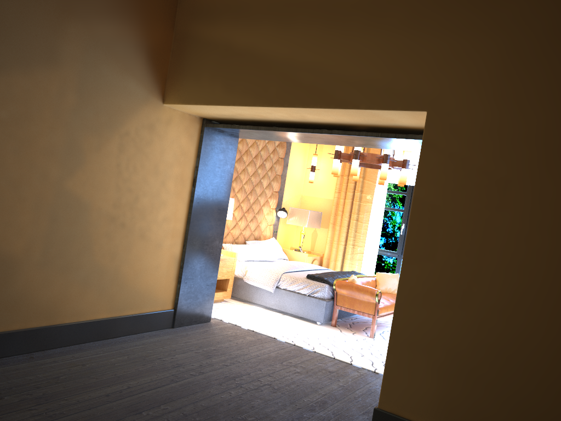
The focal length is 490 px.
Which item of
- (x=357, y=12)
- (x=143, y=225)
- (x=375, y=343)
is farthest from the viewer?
(x=375, y=343)

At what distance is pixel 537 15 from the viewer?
2883 millimetres

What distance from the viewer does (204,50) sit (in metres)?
4.31

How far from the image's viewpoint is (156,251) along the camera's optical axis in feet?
15.6

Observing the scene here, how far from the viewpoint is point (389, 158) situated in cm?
601

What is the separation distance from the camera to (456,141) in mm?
3094

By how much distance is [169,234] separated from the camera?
486 centimetres

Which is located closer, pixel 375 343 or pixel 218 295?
pixel 375 343

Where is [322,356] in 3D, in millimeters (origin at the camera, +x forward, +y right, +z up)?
(4920, 430, -1370)

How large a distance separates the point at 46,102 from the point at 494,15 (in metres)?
3.15

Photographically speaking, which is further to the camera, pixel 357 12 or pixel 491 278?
pixel 357 12

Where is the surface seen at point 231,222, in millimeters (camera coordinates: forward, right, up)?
(7439, -751, -32)

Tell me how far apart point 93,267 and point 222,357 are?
1.38 metres

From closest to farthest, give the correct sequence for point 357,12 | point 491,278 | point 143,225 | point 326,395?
point 491,278, point 357,12, point 326,395, point 143,225

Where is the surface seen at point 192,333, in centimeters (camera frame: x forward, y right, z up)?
(498, -91, -116)

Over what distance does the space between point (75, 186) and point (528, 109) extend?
3310 mm

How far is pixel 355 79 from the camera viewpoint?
3.50 m

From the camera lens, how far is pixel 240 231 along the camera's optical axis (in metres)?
7.70

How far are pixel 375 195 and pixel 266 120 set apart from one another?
13.6 ft

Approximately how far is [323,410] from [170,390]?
1.13 m

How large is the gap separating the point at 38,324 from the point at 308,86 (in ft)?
9.20

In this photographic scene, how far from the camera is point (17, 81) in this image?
3412 mm

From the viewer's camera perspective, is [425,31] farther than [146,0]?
No
